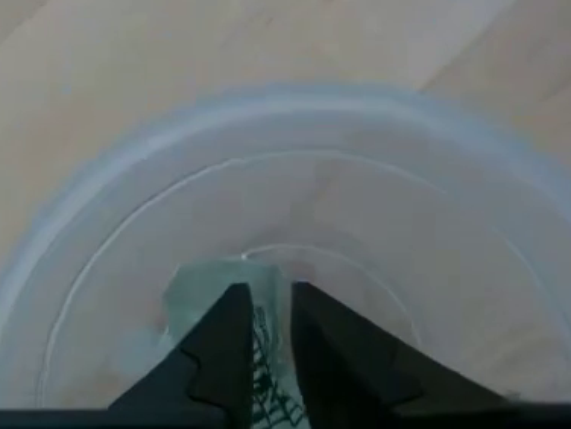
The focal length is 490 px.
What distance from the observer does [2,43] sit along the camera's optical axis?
130 mm

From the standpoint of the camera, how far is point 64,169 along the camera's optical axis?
0.126 metres

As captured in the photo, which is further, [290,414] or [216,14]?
[216,14]

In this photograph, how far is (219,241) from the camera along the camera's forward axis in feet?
0.406

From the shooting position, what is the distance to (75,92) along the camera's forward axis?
0.426ft

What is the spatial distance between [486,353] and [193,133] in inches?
3.58

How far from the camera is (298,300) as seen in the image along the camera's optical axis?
0.098 meters

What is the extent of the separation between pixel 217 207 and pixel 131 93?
4.1 centimetres

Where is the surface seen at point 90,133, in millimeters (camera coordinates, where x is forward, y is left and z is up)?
(128, 53, 22)

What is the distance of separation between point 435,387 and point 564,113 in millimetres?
104

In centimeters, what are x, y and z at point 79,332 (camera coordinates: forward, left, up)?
(12.3, 5.4, -3.1)

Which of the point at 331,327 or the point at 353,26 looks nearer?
the point at 331,327

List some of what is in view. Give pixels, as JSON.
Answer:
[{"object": "sachet", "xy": [266, 390]}]

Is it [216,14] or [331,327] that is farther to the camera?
[216,14]

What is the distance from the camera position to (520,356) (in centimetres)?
12.8

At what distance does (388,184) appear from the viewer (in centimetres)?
12.9

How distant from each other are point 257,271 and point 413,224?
4.1 centimetres

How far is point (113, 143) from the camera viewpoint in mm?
128
